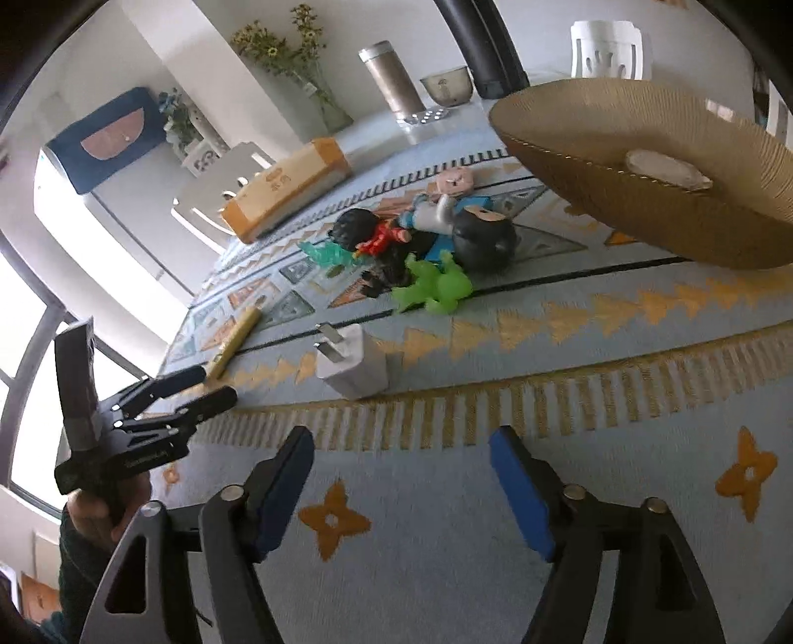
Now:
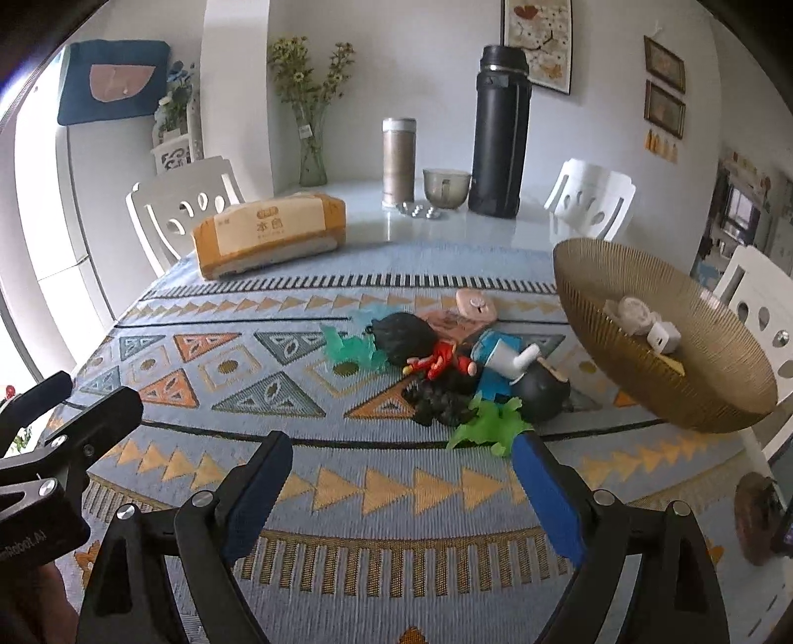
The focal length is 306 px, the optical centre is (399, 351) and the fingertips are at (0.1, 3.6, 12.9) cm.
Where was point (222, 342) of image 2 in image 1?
[258, 286]
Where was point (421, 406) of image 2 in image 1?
[371, 282]
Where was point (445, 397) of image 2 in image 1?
[387, 268]
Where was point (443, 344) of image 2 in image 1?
[382, 222]
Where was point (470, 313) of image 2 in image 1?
[444, 190]
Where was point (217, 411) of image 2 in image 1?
[251, 334]
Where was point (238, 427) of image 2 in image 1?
[261, 340]
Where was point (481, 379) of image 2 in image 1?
[433, 244]
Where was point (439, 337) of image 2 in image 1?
[382, 218]
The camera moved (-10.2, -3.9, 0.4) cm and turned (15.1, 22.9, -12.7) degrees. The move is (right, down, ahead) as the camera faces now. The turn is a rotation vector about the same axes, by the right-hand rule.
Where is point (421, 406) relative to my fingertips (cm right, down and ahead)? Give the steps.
Same point in image 1: (371, 282)
Lens distortion: small
Corrected for the turn = (371, 282) rotated by (-15.1, -22.9, 12.7) degrees = (248, 342)
Shift in x = 248 − 421 = -173 px
Pixels from centre = 248 − 399 = -151 px
Depth = (focal length × move right − pixels from centre × move ahead) ÷ shift = (306 × (-10.2) − (-151) × 0.4) ÷ (-173) = (-3121.2 − (-60.4)) ÷ (-173) = -3060.8 ÷ (-173) = 17.7 cm
Right of the camera = (x − centre x) × depth ÷ focal length = (421 − 399) × 17.7 ÷ 306 = 1.3 cm
Down from the camera = (y − centre y) × depth ÷ focal length = (406 − 351) × 17.7 ÷ 306 = 3.2 cm
Offset = (right, down, depth) − fingertips = (1.3, 3.2, 17.7) − (0.1, 3.6, 12.9) = (1.2, -0.4, 4.8) cm
Would the fingertips close on that exact spot? no
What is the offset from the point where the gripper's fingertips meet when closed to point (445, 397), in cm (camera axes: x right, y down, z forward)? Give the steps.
Same point in image 1: (387, 268)
Lens distortion: small
Corrected for the turn = (387, 268) rotated by (-15.1, -22.9, 12.7) degrees = (270, 333)
Shift in x = 270 − 445 = -175 px
Pixels from centre = 270 − 399 = -129 px
Depth = (focal length × move right − pixels from centre × move ahead) ÷ shift = (306 × (-10.2) − (-129) × 0.4) ÷ (-175) = (-3121.2 − (-51.6)) ÷ (-175) = -3069.6 ÷ (-175) = 17.5 cm
Right of the camera = (x − centre x) × depth ÷ focal length = (445 − 399) × 17.5 ÷ 306 = 2.6 cm
Down from the camera = (y − centre y) × depth ÷ focal length = (397 − 351) × 17.5 ÷ 306 = 2.6 cm
Offset = (right, down, depth) − fingertips = (2.6, 2.6, 17.5) − (0.1, 3.6, 12.9) = (2.5, -1.0, 4.6) cm
Would the fingertips close on that exact spot? no
